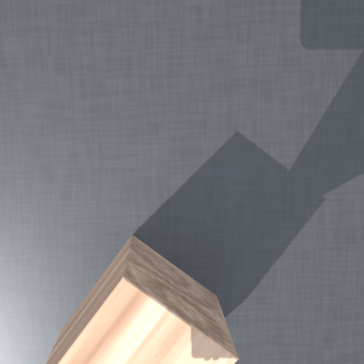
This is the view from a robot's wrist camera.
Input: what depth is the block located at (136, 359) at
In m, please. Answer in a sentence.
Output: The distance from the camera to the block located at (136, 359) is 0.171 meters.
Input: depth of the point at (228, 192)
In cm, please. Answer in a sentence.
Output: In camera coordinates, the point at (228, 192) has a depth of 23.2 centimeters.
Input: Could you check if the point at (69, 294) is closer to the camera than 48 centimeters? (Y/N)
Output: Y.
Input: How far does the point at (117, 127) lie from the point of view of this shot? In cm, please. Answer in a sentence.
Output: In this image, the depth of the point at (117, 127) is roughly 22.8 centimeters.
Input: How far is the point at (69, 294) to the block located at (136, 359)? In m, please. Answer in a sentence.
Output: Taking depth into account, the point at (69, 294) and the block located at (136, 359) are 0.070 meters apart.
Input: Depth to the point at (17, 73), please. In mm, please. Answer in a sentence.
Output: The point at (17, 73) is at a depth of 224 millimeters.
